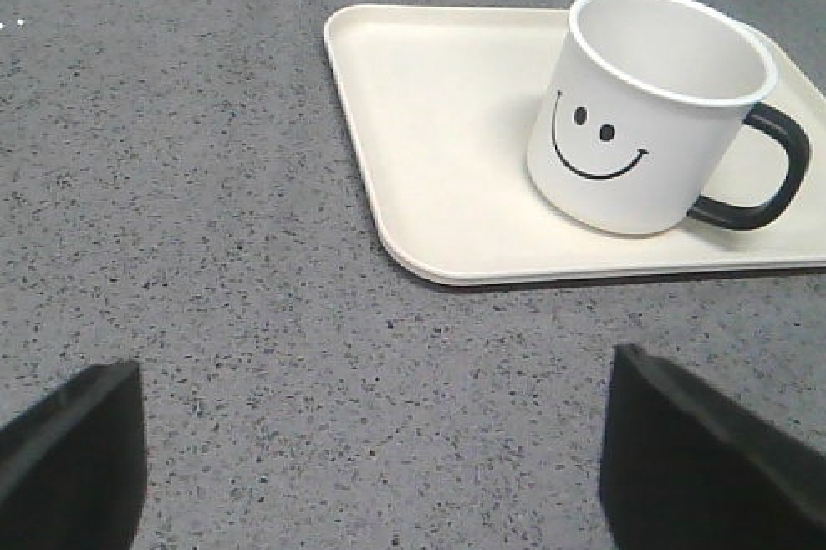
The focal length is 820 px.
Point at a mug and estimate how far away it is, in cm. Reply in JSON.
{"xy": [629, 96], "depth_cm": 34.2}
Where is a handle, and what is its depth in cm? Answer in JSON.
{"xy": [769, 121], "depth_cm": 35.5}
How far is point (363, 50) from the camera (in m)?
0.48
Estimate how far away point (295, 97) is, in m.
0.44
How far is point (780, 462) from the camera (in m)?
0.08
